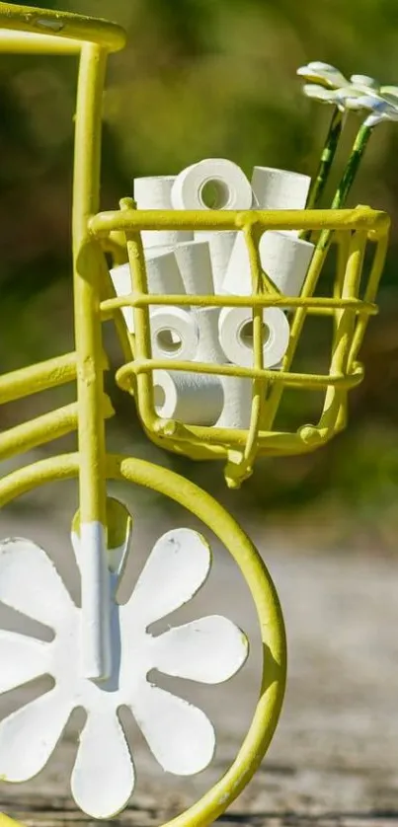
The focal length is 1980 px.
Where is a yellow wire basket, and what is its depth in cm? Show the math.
Location: (266, 383)
Edges: (144, 427), (384, 214)
Size in pixels = sqrt((384 - 144)^2 + (427 - 214)^2) = 321 px
Real size ≈ 4.7 cm
Distance = focal length * real size / size in pixels = 1980 * 4.7 / 321 = 29.0 cm
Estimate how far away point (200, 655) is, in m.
0.30
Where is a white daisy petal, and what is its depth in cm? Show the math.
Location: (103, 767)
Edges: (101, 707), (102, 817)
Size in pixels = sqrt((102 - 101)^2 + (817 - 707)^2) = 110 px
Real size ≈ 1.6 cm
Distance = focal length * real size / size in pixels = 1980 * 1.6 / 110 = 28.8 cm
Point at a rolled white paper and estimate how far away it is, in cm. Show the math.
Location: (273, 262)
Edges: (226, 273), (312, 254)
Size in pixels = sqrt((312 - 226)^2 + (273 - 254)^2) = 88 px
Real size ≈ 1.3 cm
Distance = focal length * real size / size in pixels = 1980 * 1.3 / 88 = 29.2 cm
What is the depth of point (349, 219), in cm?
28.4
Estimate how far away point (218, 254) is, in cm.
30.9
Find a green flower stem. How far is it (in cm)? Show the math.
Location: (324, 165)
Edges: (303, 240), (340, 110)
Size in pixels = sqrt((340 - 303)^2 + (240 - 110)^2) = 135 px
Real size ≈ 2.1 cm
Distance = focal length * real size / size in pixels = 1980 * 2.1 / 135 = 30.8 cm
